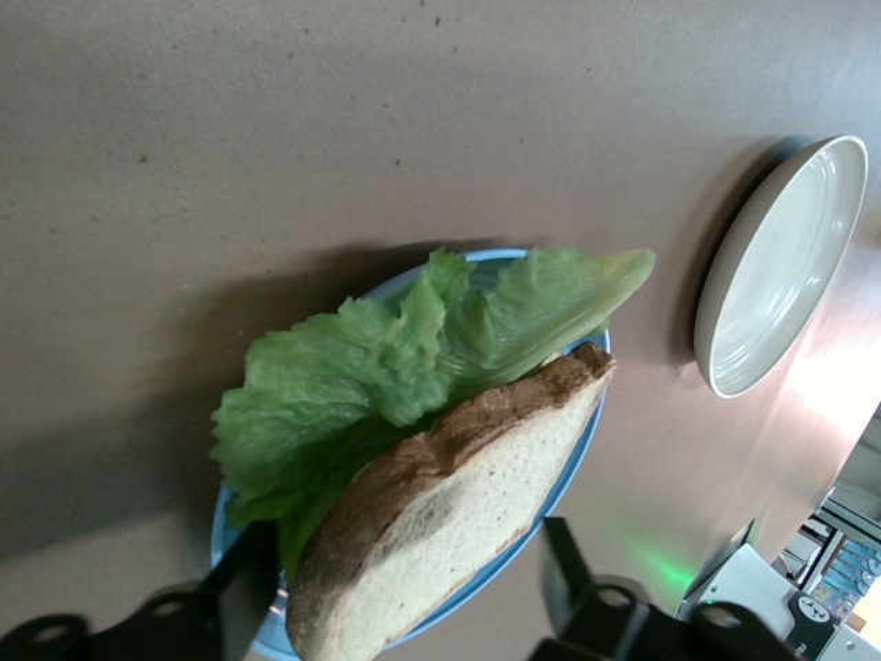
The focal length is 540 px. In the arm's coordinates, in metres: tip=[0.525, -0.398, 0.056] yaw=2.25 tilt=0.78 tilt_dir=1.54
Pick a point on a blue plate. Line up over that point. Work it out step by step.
Blue plate: pixel (270, 641)
Going straight down, the gripper lands at: (411, 538)
Offset right in the image ≈ -0.044 m
Offset up in the image ≈ -0.066 m
Image right, in the arm's axes = (cos(yaw), sin(yaw)) = (cos(2.25), sin(2.25)) = (-0.628, 0.778)
Image up, in the arm's axes = (-sin(yaw), cos(yaw)) = (-0.778, -0.628)
Move = offset right · image right + offset up · image up = -0.044 · (-0.628, 0.778) + (-0.066) · (-0.778, -0.628) = (0.079, 0.007) m
Target = tip + move = (0.525, -0.398) + (0.079, 0.007) = (0.604, -0.391) m
Distance to move = √(0.079² + 0.007²) = 0.079 m
Lined up already (within 0.02 m)? 0.079 ≥ 0.02, so no
